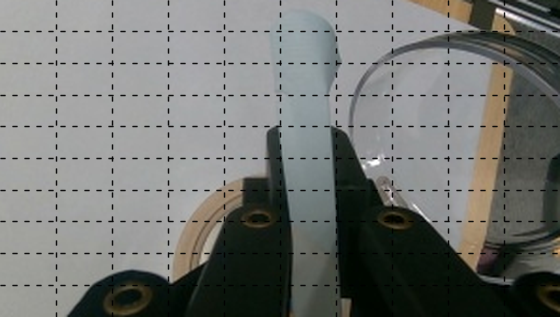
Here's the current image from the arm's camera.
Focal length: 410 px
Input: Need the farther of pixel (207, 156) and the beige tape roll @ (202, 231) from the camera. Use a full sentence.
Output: Comparing pixel (207, 156) with the beige tape roll @ (202, 231), the object at greater depth is pixel (207, 156).
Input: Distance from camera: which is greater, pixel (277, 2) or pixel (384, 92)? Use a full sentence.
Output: Between pixel (277, 2) and pixel (384, 92), the object deeper in the scene is pixel (277, 2).
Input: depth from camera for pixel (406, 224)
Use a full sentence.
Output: Pixel (406, 224) sits 8 cm from the camera.
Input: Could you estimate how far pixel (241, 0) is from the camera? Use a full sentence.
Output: The estimated depth of pixel (241, 0) from the camera is 30 cm.
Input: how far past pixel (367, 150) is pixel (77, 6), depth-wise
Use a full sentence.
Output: Pixel (77, 6) is more remote from the camera than pixel (367, 150) by 13 cm.
